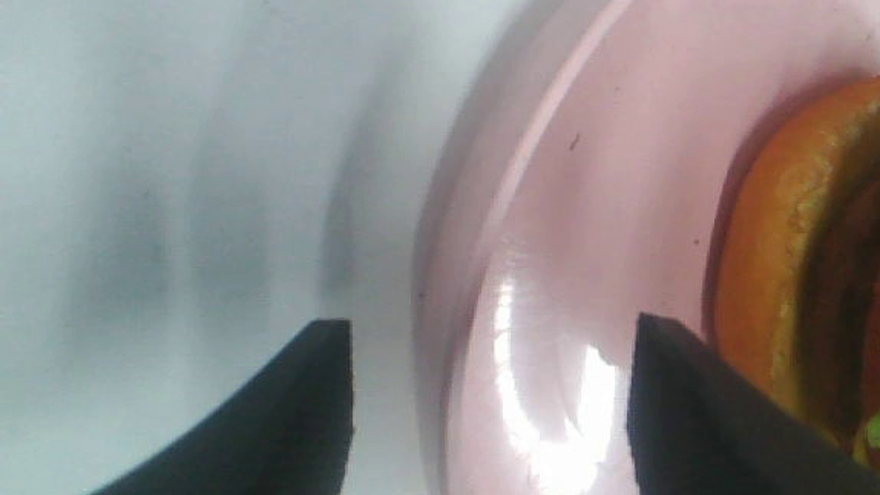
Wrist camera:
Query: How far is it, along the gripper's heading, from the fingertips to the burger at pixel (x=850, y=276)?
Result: Approx. 4.3 centimetres
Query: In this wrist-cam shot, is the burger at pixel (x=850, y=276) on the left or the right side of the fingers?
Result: Right
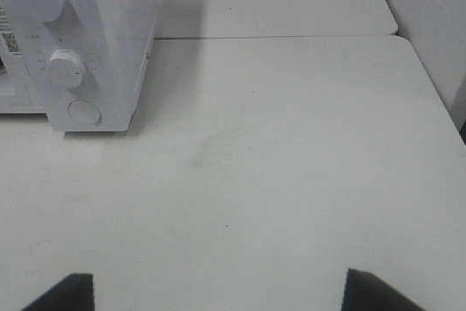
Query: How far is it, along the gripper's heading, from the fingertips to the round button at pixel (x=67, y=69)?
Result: Approx. 36.3 centimetres
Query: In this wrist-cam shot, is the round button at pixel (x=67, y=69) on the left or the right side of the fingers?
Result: Left
